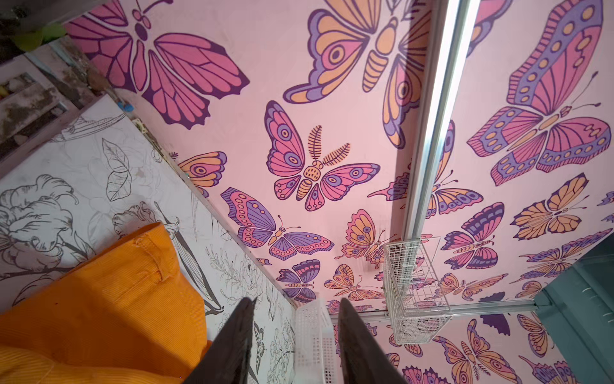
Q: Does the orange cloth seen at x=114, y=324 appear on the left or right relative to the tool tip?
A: left
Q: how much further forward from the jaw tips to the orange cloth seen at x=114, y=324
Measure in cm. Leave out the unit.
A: 6.2
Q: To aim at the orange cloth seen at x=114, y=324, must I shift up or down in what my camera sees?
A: down
